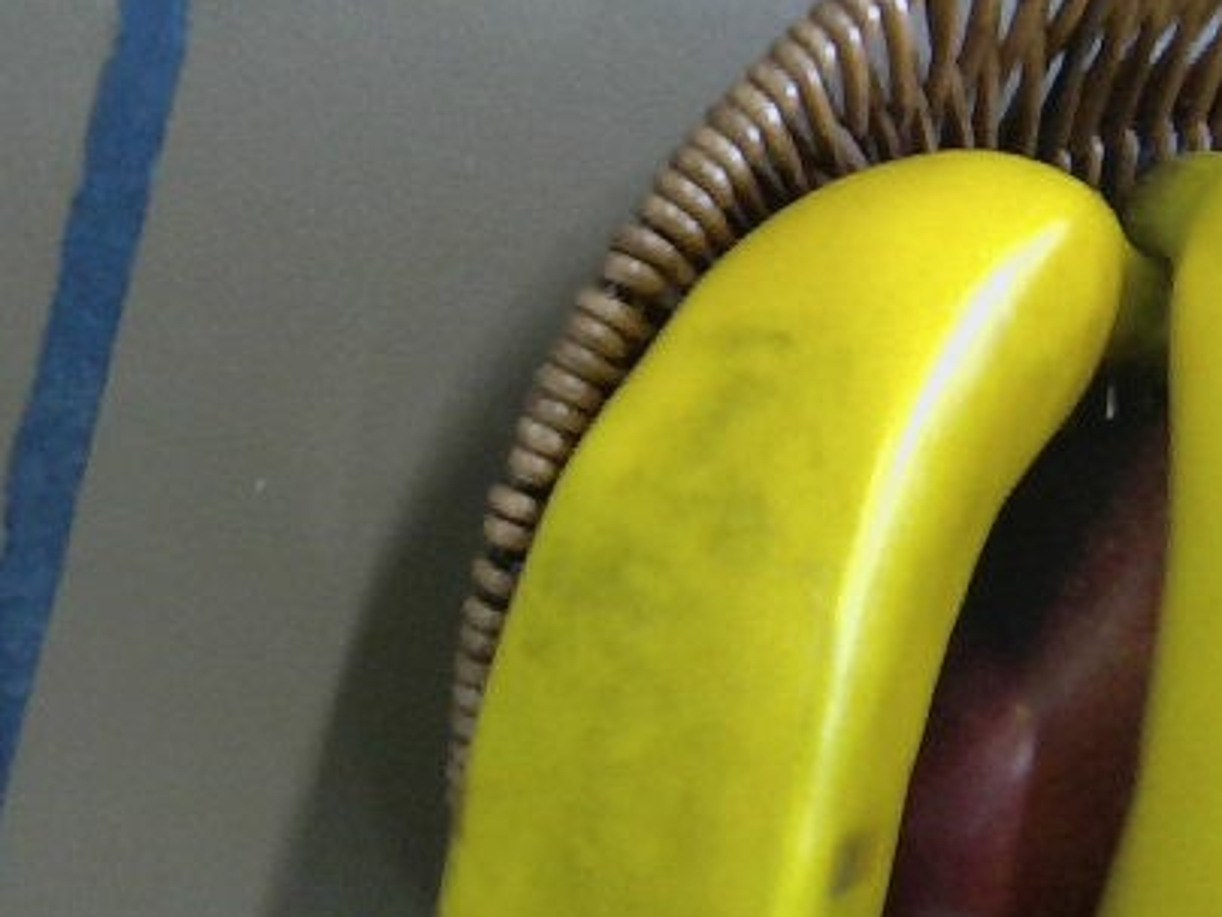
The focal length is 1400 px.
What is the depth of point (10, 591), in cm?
19.2
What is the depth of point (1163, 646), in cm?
13.3
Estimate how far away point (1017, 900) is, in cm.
13.8
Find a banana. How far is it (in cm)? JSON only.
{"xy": [769, 516], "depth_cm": 12.6}
